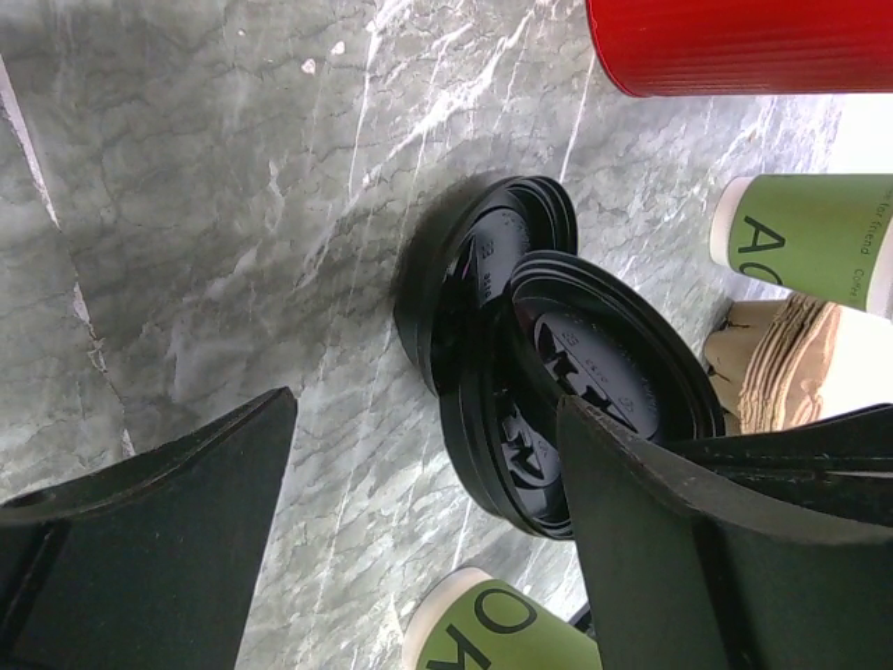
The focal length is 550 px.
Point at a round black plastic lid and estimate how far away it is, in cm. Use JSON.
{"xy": [472, 237], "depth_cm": 18.8}
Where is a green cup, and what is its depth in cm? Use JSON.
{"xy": [807, 233], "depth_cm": 31.5}
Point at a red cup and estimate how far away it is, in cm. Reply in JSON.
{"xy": [662, 48], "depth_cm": 21.1}
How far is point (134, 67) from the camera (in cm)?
12.2
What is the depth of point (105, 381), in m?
0.137
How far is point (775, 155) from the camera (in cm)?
40.1
